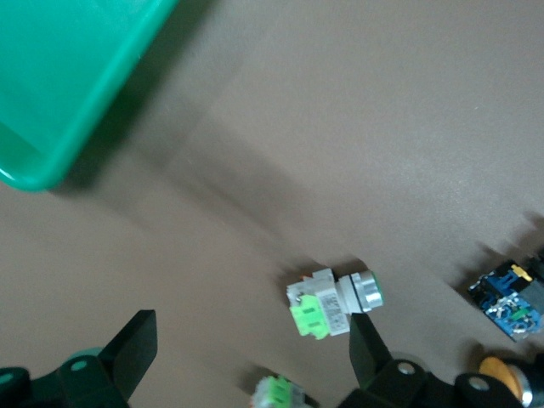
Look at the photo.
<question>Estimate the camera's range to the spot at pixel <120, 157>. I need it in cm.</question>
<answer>23.1 cm.</answer>
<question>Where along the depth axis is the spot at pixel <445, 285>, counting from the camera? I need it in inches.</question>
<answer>Maybe 9.6 in.</answer>
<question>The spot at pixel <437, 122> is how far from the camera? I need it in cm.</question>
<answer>Around 21.1 cm.</answer>
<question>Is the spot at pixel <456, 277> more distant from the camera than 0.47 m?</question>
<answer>No.</answer>
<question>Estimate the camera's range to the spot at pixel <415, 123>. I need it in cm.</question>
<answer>Maybe 21.2 cm.</answer>
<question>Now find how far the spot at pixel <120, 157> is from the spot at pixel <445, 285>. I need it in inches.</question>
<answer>I get 10.0 in.</answer>
